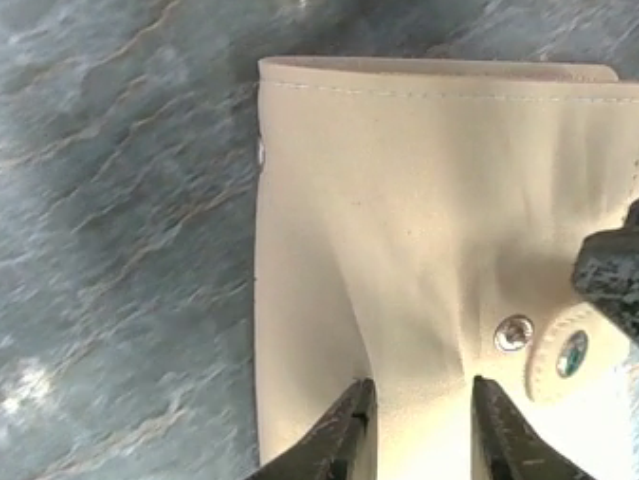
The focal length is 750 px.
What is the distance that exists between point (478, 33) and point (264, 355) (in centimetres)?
7.7

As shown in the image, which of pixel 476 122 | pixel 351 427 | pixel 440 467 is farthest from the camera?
pixel 440 467

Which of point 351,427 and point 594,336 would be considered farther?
point 594,336

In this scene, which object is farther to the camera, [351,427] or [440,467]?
[440,467]

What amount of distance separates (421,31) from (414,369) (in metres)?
0.07

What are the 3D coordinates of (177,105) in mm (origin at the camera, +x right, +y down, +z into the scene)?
(-24, -23, 136)

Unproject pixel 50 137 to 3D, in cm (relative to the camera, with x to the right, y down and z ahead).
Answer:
(-4.4, -1.7, 13.2)

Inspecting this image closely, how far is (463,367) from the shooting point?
148 millimetres

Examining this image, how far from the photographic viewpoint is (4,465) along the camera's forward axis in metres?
0.15

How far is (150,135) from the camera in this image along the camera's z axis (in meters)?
0.14

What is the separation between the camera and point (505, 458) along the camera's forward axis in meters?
0.10

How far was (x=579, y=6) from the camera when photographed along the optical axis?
151mm

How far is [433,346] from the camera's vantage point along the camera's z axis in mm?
145

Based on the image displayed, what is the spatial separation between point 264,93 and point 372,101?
0.02 meters

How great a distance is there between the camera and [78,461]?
5.95 inches

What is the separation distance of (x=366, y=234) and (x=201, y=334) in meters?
0.04

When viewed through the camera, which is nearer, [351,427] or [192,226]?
[351,427]

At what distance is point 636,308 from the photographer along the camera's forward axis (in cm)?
12.1

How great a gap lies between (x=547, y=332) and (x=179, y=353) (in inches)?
2.91

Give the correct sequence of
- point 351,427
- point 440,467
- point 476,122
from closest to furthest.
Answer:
point 351,427 < point 476,122 < point 440,467

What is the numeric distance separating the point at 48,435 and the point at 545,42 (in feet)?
0.41

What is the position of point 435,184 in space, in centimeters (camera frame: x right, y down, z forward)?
(2.1, -1.0, 13.5)

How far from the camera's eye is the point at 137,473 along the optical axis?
0.15 metres
